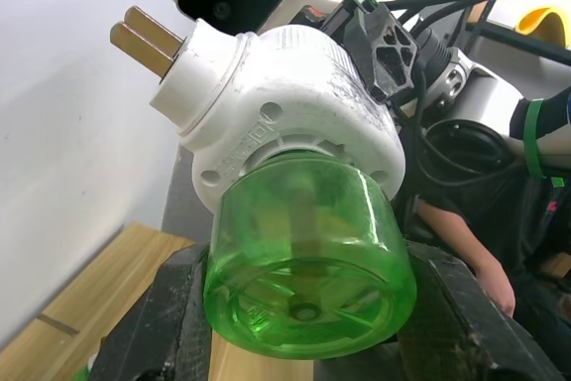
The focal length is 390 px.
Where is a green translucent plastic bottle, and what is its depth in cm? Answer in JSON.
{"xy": [310, 280], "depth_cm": 7.4}
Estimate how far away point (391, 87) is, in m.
0.108
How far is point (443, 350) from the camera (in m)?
0.067
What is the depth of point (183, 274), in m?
0.076
